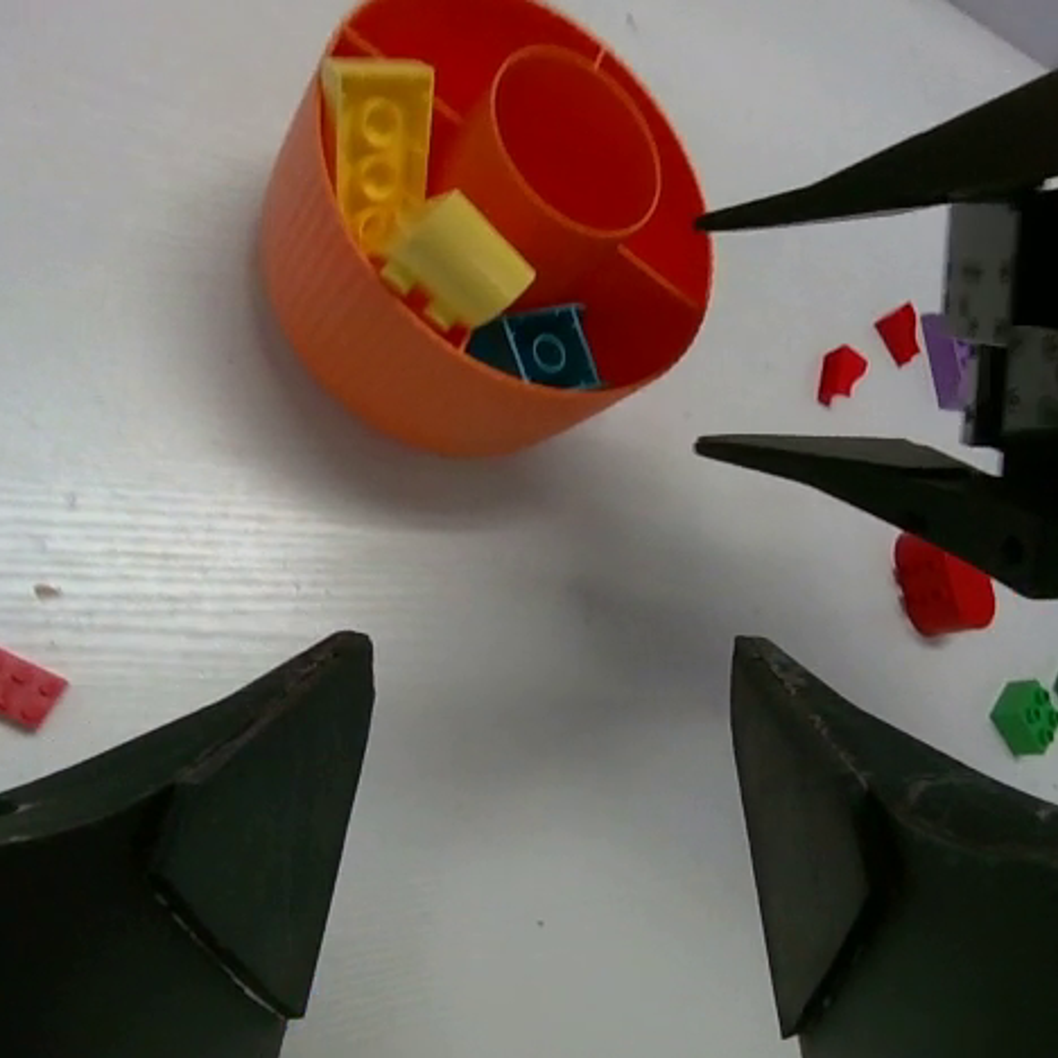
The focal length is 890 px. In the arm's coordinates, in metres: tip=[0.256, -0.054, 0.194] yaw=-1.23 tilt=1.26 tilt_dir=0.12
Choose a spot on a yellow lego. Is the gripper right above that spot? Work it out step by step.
Yellow lego: pixel (378, 100)
Going straight down, the gripper lands at: (255, 739)
Error right in the image ~ -0.012 m (measured parallel to the ground, though from here the point appears right of the landing spot)
Error up in the image ~ 0.174 m
Image right, in the arm's axes = (cos(yaw), sin(yaw)) = (cos(-1.23), sin(-1.23)) = (0.334, -0.942)
Image up, in the arm's axes = (-sin(yaw), cos(yaw)) = (0.942, 0.334)
Move = error right * image right + error up * image up = -0.012 * (0.334, -0.942) + 0.174 * (0.942, 0.334) = (0.160, 0.069) m
Target = tip + move = (0.256, -0.054) + (0.160, 0.069) = (0.416, 0.015) m
Distance to move = sqrt(0.160**2 + 0.069**2) = 0.174 m
Lined up (within 0.02 m)? 0.174 >= 0.02, so no
